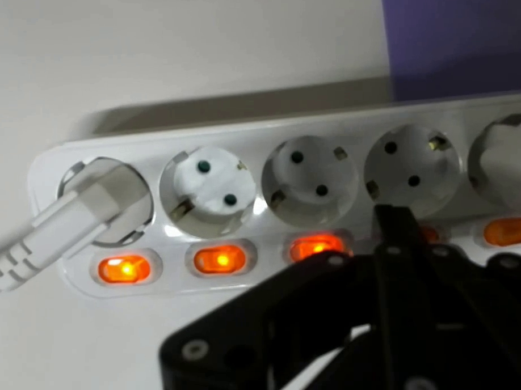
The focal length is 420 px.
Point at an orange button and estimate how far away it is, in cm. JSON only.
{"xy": [217, 260], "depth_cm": 18.0}
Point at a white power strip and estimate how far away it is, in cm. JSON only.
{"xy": [306, 193], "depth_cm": 18.8}
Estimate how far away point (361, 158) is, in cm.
17.0
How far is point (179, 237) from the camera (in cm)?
17.7
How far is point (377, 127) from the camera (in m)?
0.165
